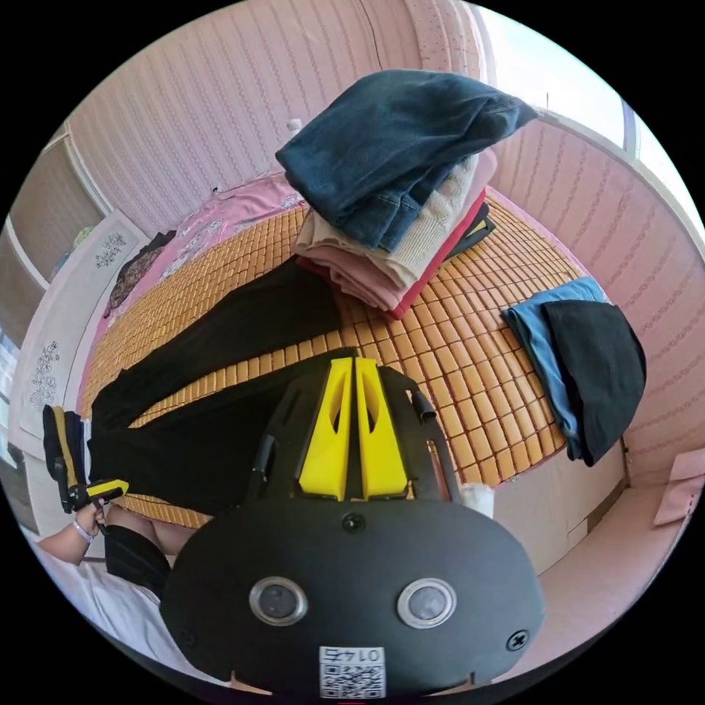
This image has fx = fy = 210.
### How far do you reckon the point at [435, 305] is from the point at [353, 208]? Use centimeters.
20.5 centimeters

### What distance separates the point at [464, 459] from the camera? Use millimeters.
219 millimeters

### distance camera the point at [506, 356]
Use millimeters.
266 millimeters

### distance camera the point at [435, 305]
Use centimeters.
32.8 centimeters

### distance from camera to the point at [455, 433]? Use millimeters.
237 millimeters

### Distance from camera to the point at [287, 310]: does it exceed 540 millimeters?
Nope

